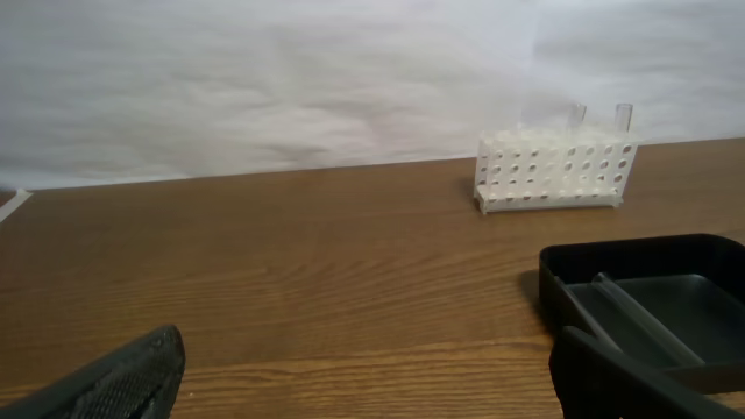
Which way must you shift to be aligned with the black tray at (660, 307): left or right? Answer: right
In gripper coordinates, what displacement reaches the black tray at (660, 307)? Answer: 25.6 centimeters right, 14.9 centimeters down and 19.4 centimeters forward
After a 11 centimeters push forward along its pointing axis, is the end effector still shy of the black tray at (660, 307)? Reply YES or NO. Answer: YES
